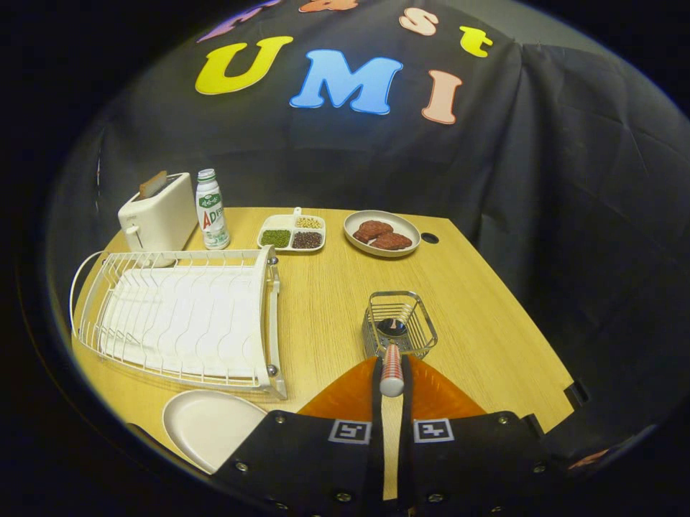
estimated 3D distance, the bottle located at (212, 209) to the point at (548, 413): 738 mm
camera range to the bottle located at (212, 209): 420 mm
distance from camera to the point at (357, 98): 638 mm
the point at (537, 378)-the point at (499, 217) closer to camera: the point at (537, 378)
